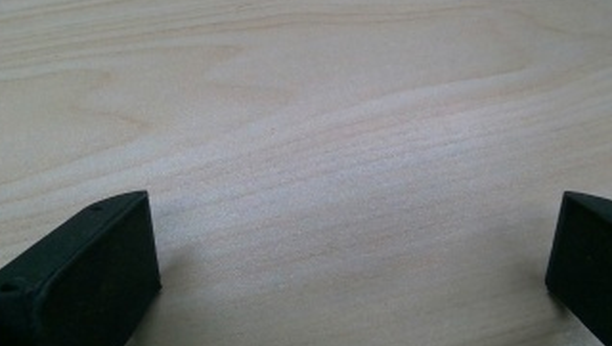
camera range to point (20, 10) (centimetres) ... 16.4
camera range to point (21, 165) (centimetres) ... 13.0
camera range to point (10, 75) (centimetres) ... 14.8
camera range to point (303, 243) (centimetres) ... 11.6
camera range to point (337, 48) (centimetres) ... 15.1
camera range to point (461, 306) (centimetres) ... 10.6
